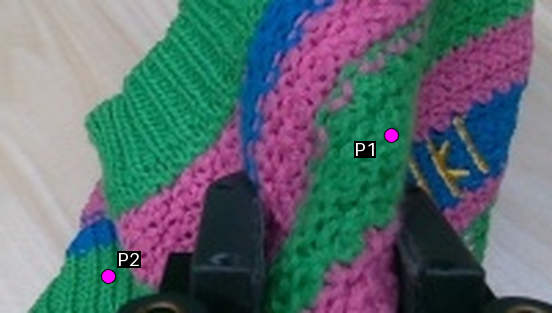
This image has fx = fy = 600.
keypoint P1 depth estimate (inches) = 3.3
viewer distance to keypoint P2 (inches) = 4.6
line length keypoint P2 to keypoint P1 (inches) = 2.6
